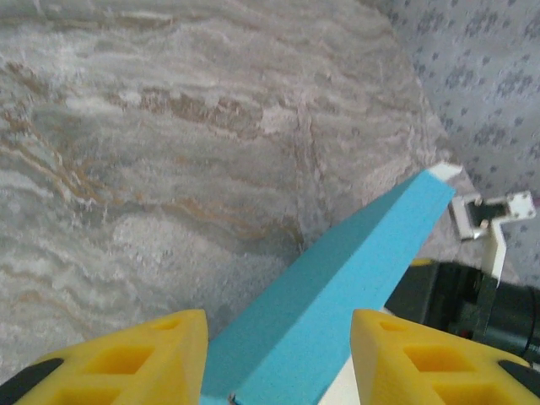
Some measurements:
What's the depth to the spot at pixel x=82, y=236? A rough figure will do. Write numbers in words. twenty-two centimetres
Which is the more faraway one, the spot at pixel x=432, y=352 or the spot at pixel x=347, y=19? the spot at pixel x=347, y=19
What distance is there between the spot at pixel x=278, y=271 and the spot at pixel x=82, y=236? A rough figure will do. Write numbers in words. sixteen centimetres
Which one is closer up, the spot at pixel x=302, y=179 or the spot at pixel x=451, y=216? the spot at pixel x=451, y=216
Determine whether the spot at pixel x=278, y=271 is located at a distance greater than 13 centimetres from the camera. yes
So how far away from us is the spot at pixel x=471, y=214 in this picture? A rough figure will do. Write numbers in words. twenty-seven centimetres
